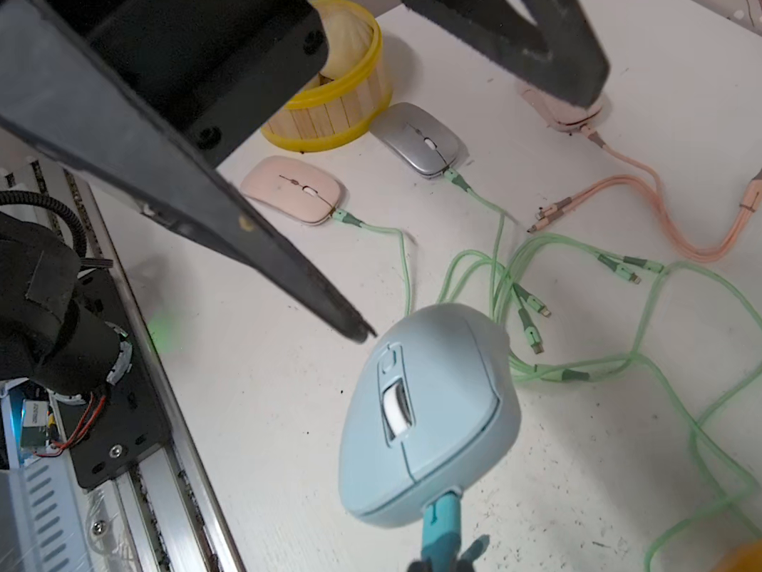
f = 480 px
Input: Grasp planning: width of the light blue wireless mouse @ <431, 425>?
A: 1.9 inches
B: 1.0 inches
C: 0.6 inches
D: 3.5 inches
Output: A
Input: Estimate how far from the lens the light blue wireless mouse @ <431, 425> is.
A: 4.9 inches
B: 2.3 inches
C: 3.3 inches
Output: A
